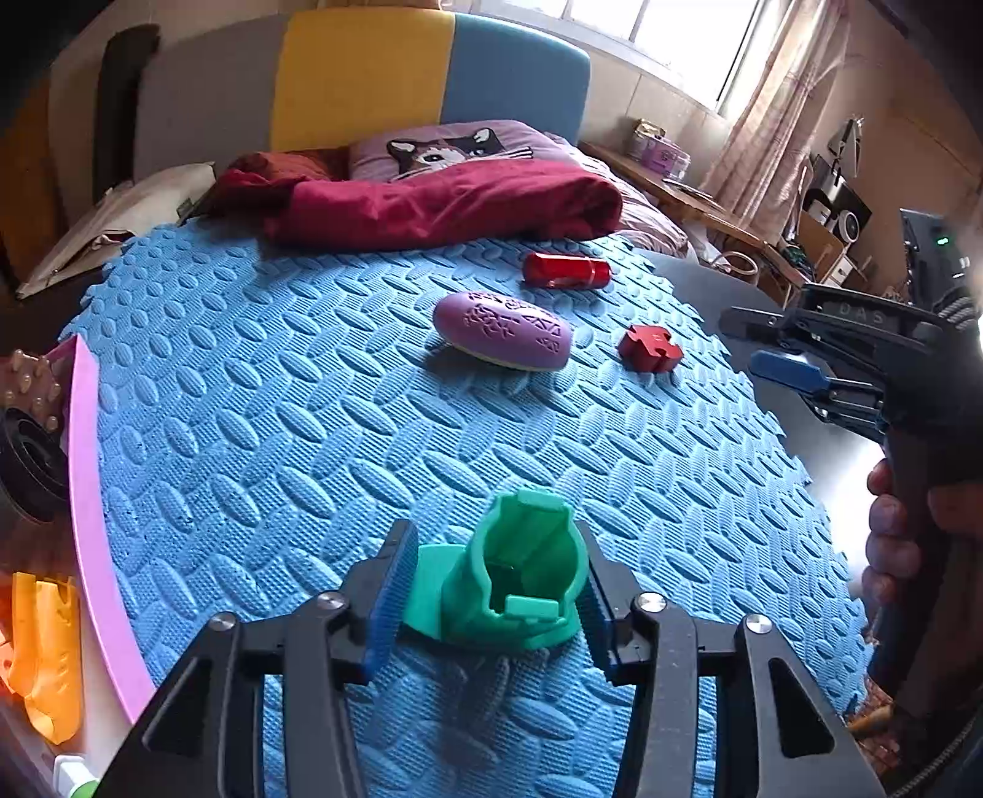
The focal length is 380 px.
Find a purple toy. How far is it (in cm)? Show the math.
Pixel: (507, 331)
Endpoints: (434, 308), (569, 351)
Size in pixels = √((569 - 434)² + (351 - 308)²) = 142 px
Actual size ≈ 7.1 cm
Depth = focal length × actual size / size in pixels = 380 × 7.1 / 142 = 19.0 cm
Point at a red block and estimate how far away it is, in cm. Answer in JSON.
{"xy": [646, 347], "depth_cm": 22.5}
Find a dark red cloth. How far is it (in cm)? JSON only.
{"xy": [493, 197], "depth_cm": 26.1}
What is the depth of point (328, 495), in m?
0.139
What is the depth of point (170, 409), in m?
0.138
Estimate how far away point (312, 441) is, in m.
0.151
